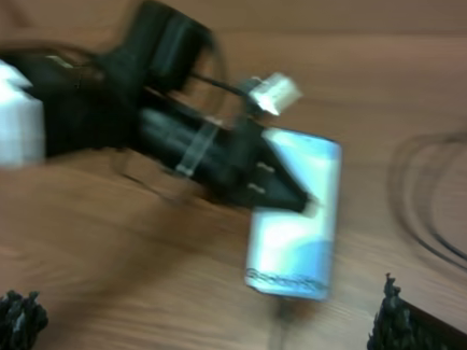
Q: lateral offset of the phone at x=292, y=236 from the end effector's fingertips. Report lengths in meters.
Answer: right 0.077
Along the approach axis only, how far from the fingertips to the phone at x=292, y=236? Report lengths in meters. Number only.
Answer: 0.209
